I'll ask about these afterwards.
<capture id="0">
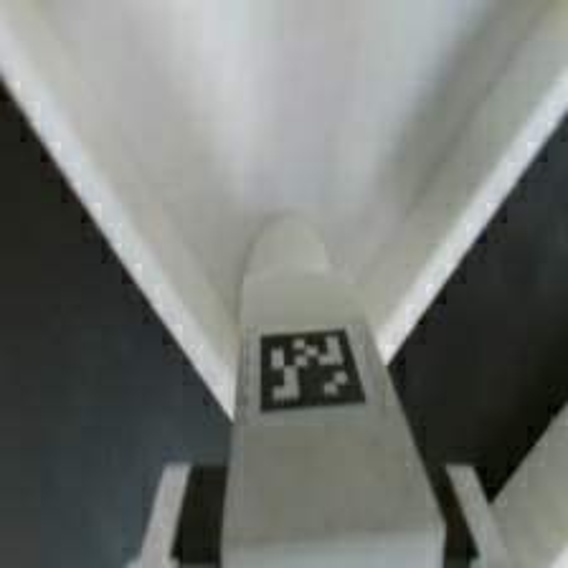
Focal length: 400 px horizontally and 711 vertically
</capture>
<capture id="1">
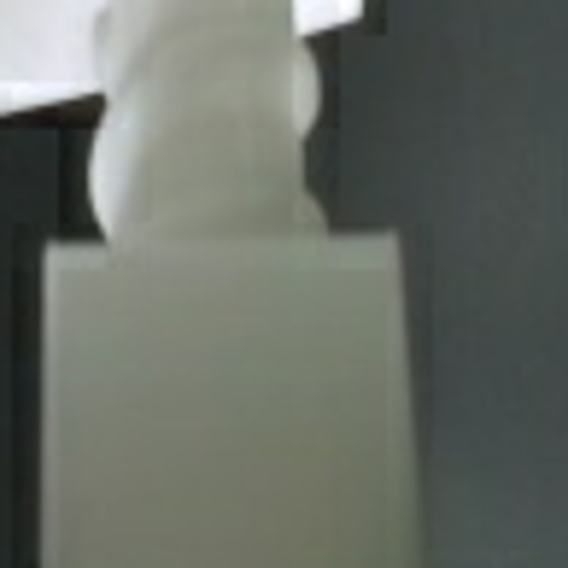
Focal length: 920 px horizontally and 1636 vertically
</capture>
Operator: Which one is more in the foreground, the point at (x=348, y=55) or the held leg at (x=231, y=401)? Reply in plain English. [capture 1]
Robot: The held leg at (x=231, y=401) is closest.
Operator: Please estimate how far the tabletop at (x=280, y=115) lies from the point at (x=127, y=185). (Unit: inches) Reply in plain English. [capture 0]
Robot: It's about 2.0 inches.
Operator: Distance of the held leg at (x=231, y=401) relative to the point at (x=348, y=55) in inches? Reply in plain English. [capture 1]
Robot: I'd say 5.2 inches.
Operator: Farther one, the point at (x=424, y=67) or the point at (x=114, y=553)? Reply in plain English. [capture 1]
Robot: The farther one is the point at (x=424, y=67).
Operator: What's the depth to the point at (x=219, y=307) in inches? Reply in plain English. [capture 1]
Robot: I'd say 3.0 inches.
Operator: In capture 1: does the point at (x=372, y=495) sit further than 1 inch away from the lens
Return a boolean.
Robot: true
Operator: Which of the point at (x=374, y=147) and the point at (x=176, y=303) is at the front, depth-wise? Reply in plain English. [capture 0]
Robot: The nearer one is the point at (x=176, y=303).
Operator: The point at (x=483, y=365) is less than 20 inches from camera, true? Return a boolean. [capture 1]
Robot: true
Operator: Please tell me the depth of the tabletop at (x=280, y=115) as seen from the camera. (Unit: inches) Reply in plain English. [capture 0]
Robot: 5.3 inches, roughly.
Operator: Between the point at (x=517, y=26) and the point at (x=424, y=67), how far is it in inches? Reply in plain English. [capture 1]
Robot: Straight line: 0.8 inches.
